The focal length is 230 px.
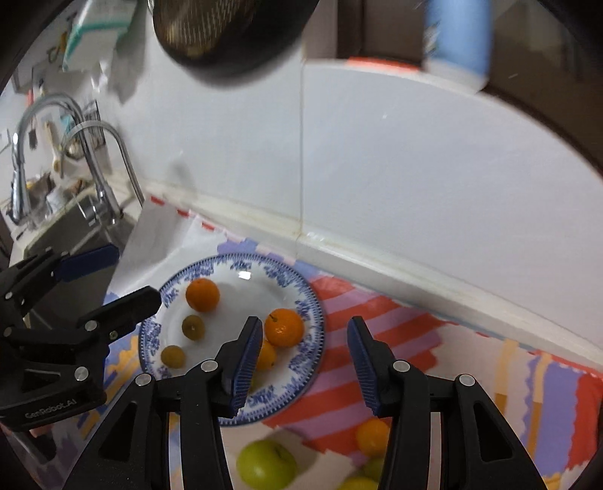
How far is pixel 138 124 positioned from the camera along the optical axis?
31.1 centimetres

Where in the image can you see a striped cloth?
[377,332]

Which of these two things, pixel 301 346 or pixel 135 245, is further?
pixel 135 245

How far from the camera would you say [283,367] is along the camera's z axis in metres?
0.210

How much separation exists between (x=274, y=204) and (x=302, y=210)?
4.1 centimetres

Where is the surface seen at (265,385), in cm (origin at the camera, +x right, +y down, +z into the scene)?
(-3.8, 12.1, 19.6)

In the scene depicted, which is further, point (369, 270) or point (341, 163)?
point (369, 270)

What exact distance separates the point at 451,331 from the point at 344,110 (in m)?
0.267

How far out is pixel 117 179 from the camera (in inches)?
19.61

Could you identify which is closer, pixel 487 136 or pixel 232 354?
pixel 232 354

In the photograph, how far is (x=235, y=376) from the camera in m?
0.071

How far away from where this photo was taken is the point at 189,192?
1.184 feet

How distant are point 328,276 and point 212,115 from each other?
0.837ft

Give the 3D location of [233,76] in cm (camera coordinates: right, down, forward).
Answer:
(-7.7, -19.5, 18.2)

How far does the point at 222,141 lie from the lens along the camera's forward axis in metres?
0.257

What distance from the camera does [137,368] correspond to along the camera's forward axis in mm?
197

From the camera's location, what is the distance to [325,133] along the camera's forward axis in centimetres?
19.4

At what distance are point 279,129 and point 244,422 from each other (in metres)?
0.285
